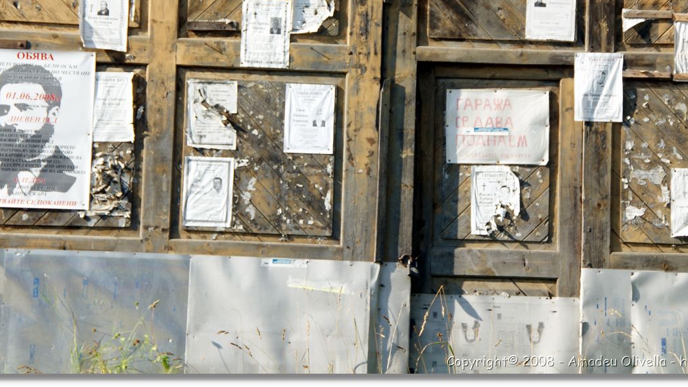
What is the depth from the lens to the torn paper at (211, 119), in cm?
1434.0
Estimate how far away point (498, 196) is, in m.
14.350
